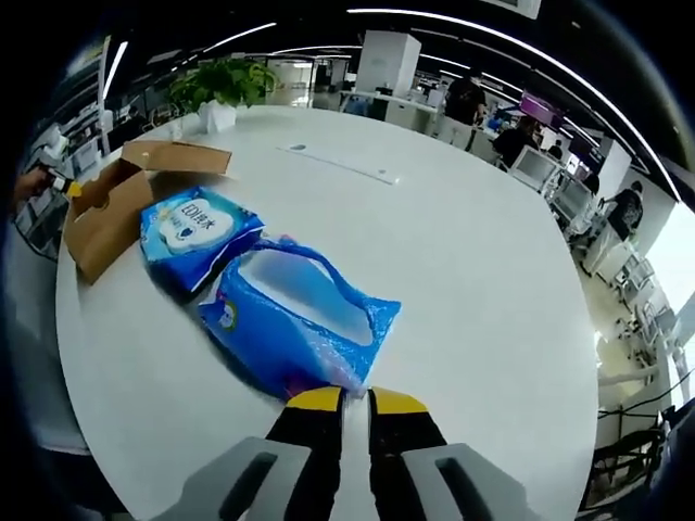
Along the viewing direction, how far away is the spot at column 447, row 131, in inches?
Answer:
82.8 in
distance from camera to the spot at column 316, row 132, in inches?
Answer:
22.1 in
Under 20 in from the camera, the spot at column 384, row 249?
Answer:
Yes
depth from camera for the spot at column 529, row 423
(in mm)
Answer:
139 mm
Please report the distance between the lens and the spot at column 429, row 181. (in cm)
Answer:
42.2 cm
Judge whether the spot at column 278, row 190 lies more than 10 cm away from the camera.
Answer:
Yes
